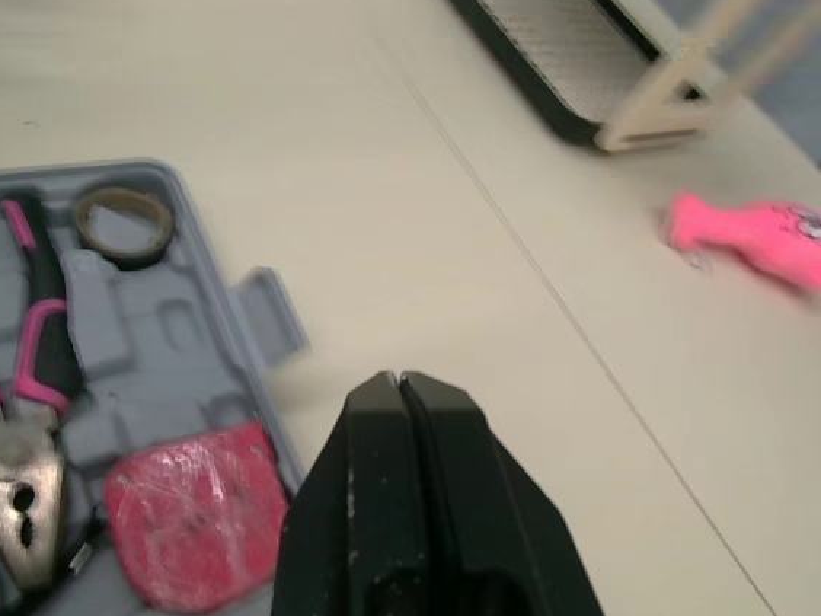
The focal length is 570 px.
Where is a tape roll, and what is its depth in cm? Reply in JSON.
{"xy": [143, 206], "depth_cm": 25.8}
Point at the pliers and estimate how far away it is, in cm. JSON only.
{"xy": [21, 463], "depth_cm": 19.0}
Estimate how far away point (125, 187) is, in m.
0.261
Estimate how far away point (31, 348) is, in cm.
20.7
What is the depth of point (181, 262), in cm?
25.0
